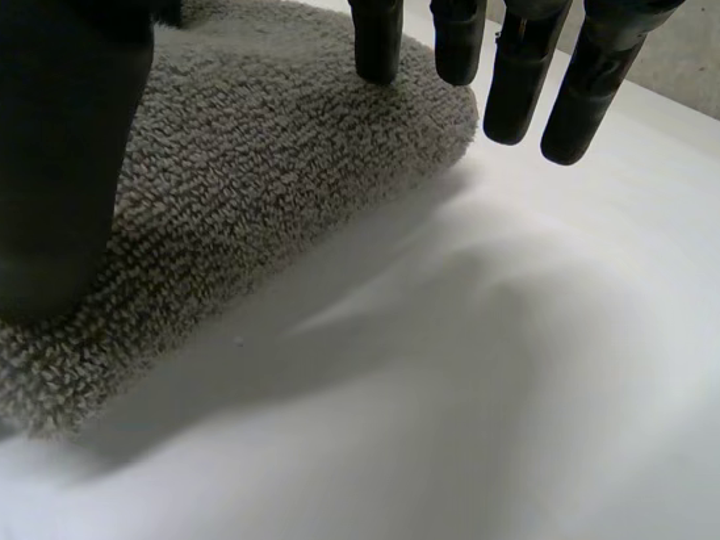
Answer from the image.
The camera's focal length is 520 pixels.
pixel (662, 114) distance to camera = 20.0 inches.
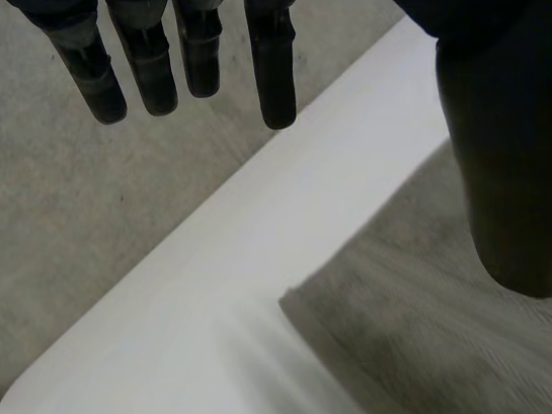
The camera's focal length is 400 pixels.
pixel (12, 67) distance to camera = 22.3 inches.
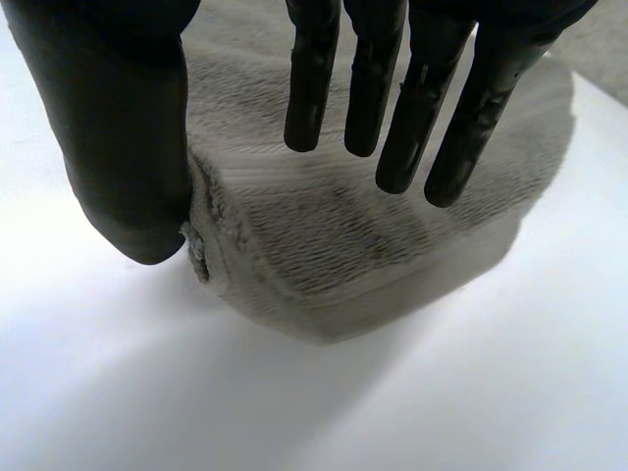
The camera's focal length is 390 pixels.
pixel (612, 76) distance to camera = 19.4 inches.
